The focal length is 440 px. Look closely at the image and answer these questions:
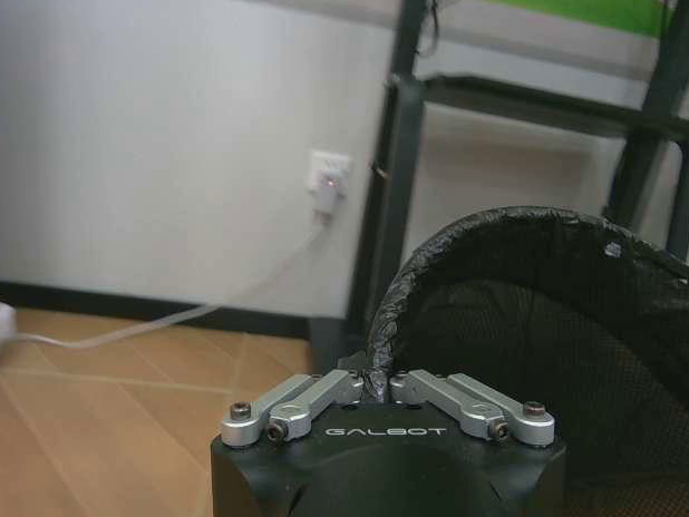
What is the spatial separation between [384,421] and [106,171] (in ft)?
3.099

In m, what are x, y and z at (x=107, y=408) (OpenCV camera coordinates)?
(-0.386, 0.244, 0.708)

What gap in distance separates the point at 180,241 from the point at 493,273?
0.838m

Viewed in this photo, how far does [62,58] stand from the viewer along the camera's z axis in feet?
2.753

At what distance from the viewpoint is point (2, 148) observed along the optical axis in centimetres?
87.7

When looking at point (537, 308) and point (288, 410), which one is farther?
point (537, 308)

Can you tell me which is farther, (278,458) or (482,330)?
(482,330)

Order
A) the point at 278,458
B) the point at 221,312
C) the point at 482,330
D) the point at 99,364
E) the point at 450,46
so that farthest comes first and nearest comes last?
the point at 221,312 > the point at 450,46 > the point at 99,364 > the point at 482,330 > the point at 278,458

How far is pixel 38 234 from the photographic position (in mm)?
931

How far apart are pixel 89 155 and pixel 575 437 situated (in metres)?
0.972

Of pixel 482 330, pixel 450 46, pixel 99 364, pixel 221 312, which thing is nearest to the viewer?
pixel 482 330

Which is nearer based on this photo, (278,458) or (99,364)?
(278,458)

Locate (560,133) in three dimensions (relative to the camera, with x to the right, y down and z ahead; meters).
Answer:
(0.472, -0.275, 0.951)

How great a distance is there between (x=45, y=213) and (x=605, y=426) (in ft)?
3.442

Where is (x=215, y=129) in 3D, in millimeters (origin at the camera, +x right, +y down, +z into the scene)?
(-263, -263, 899)

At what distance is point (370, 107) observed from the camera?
90.9cm

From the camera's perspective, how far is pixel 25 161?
0.888 meters

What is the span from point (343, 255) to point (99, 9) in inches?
26.36

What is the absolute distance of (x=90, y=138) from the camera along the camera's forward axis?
88.5 centimetres

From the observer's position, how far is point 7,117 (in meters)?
0.861

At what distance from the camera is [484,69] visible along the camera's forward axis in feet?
2.966

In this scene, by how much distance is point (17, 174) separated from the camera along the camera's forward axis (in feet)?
2.930

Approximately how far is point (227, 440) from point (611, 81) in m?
1.096
